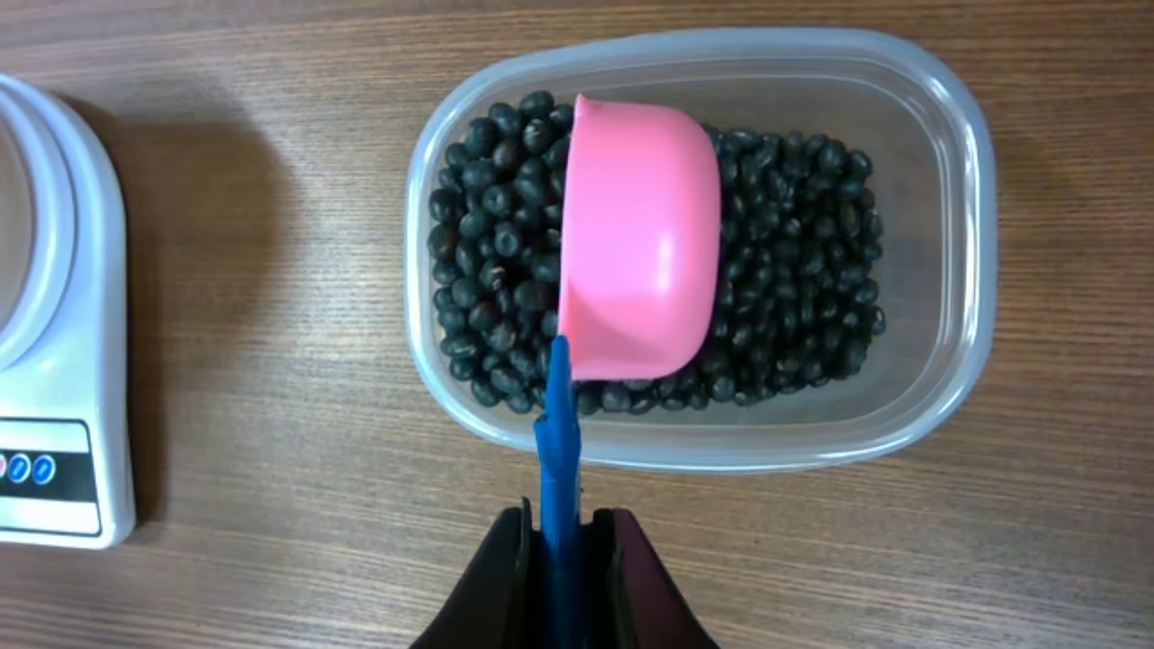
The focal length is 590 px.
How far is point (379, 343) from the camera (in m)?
0.257
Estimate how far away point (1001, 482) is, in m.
0.211
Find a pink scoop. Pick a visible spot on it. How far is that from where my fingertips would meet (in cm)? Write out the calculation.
Where the fingertips would meet: at (569, 538), depth ≈ 9.5 cm
Pink scoop: at (642, 244), depth ≈ 13.7 cm
Forward = object depth − fingertip depth = 13.7 − 9.5 = 4.2 cm
Right of the fingertips ≈ 1.7 cm
Down from the fingertips ≈ -5.3 cm
Total distance = √(forward² + right² + down²) = √(4.2² + 1.7² + (-5.3)²) = 7.0 cm
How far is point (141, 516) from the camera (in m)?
0.279
